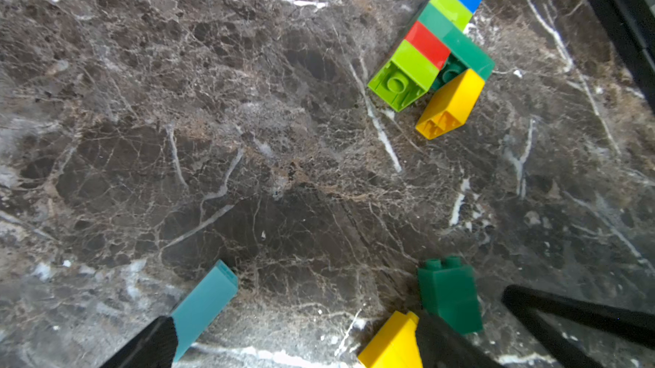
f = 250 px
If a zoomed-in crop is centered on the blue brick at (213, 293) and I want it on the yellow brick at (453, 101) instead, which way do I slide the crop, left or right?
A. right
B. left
A
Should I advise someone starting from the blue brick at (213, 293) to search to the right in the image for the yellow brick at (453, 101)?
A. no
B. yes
B
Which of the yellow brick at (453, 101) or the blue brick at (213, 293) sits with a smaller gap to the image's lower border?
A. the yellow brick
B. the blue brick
B
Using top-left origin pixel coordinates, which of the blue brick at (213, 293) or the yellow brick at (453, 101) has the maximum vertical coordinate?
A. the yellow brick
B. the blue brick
B
